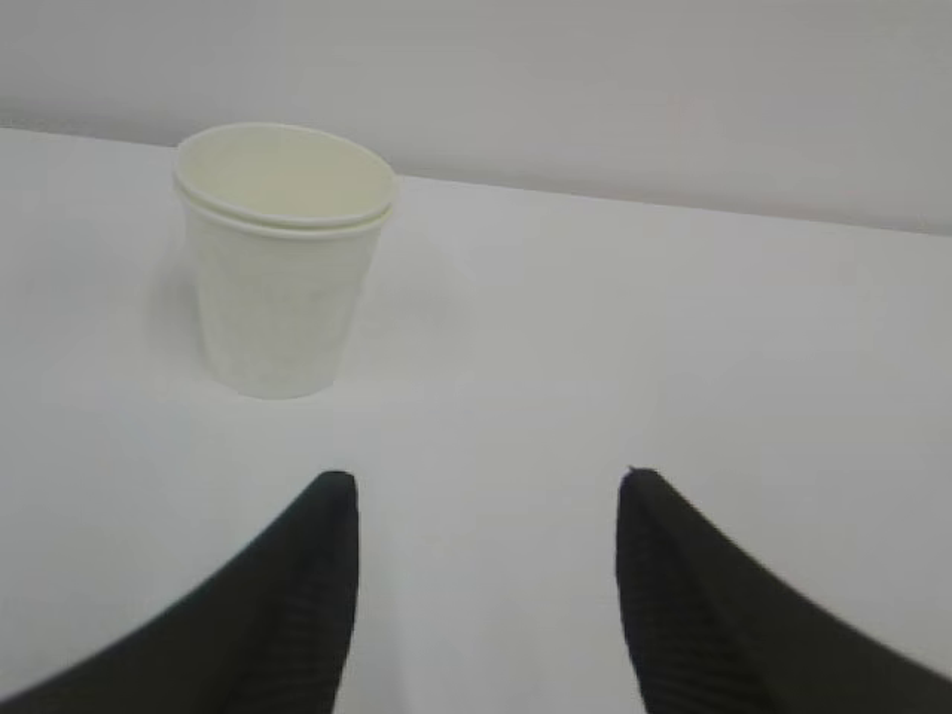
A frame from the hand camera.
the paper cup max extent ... 0.10 m
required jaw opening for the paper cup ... 0.06 m
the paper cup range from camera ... 0.24 m
